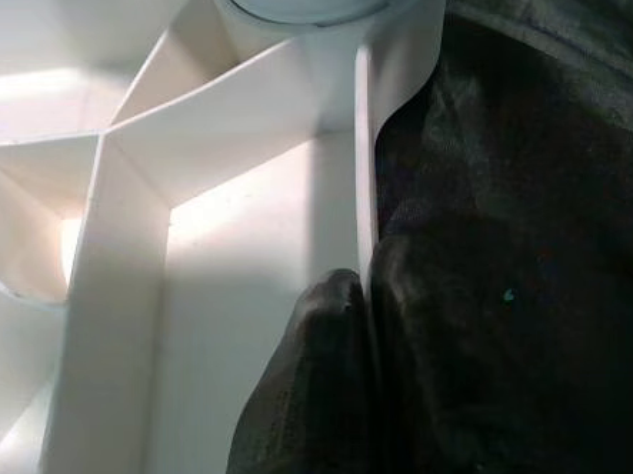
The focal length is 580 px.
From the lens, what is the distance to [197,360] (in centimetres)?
13.1

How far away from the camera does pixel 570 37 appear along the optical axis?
145 mm

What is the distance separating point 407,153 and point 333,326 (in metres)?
0.077

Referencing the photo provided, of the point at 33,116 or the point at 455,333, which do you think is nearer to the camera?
the point at 455,333

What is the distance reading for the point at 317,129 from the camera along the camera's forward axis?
0.148 meters

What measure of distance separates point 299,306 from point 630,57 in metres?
0.110

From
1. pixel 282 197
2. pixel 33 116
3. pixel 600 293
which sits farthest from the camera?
pixel 33 116

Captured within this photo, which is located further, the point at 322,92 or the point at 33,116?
the point at 33,116

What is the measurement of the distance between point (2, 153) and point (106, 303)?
4.6cm

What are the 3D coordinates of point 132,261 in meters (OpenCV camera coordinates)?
(-0.043, 0.006, 0.134)

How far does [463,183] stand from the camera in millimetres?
133

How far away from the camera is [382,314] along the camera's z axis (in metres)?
0.078

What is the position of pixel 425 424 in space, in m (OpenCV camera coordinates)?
(0.011, 0.020, 0.062)

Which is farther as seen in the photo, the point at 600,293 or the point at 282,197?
the point at 282,197

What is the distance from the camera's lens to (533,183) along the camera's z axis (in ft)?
0.423

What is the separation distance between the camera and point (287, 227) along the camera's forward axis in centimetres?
14.2

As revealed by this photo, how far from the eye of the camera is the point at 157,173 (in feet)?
0.471

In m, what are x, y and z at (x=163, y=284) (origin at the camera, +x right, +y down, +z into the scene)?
(-0.038, 0.012, 0.143)

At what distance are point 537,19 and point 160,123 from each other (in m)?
0.100

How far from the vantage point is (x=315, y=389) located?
0.213 feet

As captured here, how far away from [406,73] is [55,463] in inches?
4.23

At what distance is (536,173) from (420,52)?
3.8 cm

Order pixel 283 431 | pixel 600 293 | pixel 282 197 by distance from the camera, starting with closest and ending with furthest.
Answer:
1. pixel 283 431
2. pixel 600 293
3. pixel 282 197
